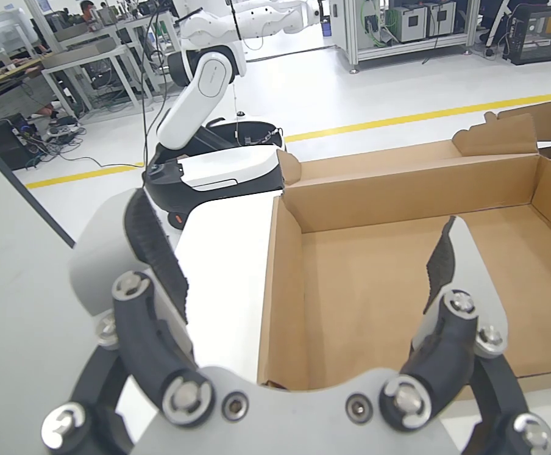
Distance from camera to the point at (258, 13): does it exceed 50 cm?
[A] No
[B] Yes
[B] Yes
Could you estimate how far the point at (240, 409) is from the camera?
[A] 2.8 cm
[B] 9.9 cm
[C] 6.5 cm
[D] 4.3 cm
[C] 6.5 cm
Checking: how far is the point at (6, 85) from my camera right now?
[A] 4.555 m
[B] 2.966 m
[B] 2.966 m
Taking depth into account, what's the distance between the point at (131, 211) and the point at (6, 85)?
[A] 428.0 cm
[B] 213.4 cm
[A] 428.0 cm
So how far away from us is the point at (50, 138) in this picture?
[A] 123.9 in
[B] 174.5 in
[A] 123.9 in
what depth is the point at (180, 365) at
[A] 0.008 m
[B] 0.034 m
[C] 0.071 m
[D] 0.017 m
[C] 0.071 m
